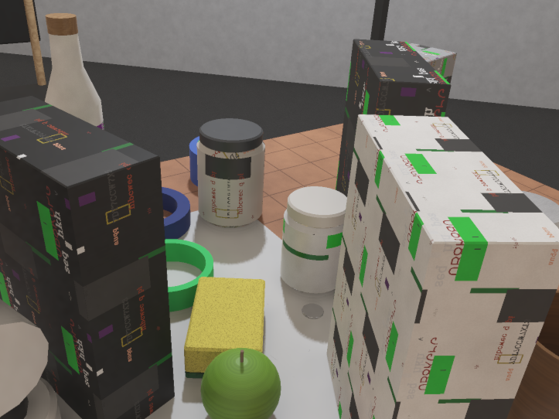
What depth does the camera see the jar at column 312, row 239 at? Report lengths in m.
0.51
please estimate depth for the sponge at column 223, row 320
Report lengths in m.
0.45
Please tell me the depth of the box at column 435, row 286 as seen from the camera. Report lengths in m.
0.24
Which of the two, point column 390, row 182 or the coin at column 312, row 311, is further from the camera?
coin at column 312, row 311
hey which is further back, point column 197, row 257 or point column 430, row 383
point column 197, row 257
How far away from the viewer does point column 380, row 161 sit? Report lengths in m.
0.31
